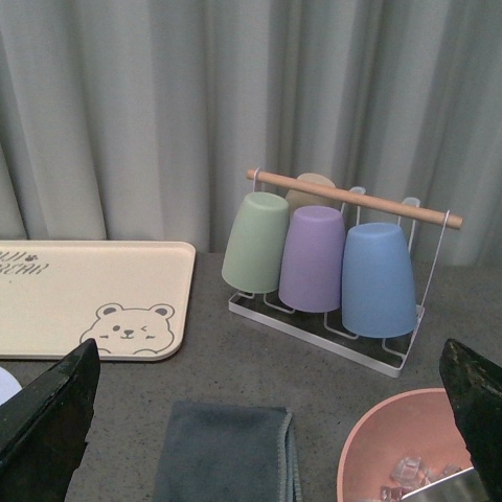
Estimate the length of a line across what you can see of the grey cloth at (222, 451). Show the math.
Physical size ≈ 12.2 cm
Endpoints: (161, 451), (296, 451)
Apparent size = 296 - 161 = 135 px
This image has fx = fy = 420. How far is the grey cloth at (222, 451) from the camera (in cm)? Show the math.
Distance = focal length × physical size / apparent size = 420 × 12.2 / 135 = 38.0 cm
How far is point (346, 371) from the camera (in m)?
0.470
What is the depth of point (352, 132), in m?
0.630
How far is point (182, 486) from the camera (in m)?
0.350
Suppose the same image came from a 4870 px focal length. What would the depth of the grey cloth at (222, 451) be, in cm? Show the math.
Distance = focal length × physical size / apparent size = 4870 × 12.2 / 135 = 440.1 cm
